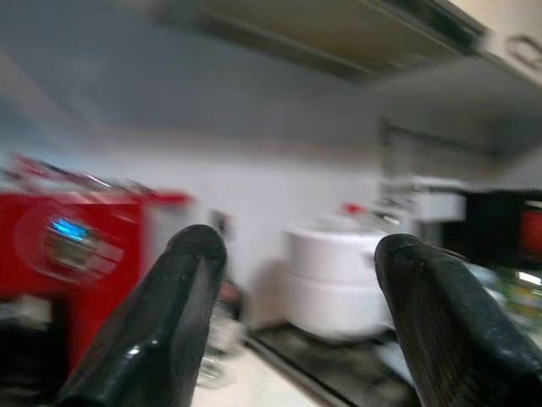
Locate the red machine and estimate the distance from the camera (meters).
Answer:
(68, 255), 0.335 meters

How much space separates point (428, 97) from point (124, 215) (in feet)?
2.846

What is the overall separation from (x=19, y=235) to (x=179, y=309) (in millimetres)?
330

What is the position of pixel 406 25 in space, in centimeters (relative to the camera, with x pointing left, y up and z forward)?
(-23.1, 30.3, 57.9)

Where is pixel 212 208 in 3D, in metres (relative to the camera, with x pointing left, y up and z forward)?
(0.114, -0.007, 0.681)

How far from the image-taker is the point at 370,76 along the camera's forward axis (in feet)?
2.735

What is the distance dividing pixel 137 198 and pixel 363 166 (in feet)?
2.173

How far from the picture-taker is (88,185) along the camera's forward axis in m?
0.421

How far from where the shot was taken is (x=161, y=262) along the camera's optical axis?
0.077 meters

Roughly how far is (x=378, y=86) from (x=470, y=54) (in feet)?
0.782

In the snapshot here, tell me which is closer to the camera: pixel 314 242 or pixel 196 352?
pixel 196 352

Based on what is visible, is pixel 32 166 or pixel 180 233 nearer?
pixel 180 233

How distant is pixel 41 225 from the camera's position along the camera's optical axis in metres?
0.322

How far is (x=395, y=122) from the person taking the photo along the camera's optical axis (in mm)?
958

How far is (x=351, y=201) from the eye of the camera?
89.0cm

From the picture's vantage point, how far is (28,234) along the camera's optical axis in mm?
317

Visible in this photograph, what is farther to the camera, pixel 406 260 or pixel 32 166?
pixel 32 166

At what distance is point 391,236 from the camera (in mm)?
101
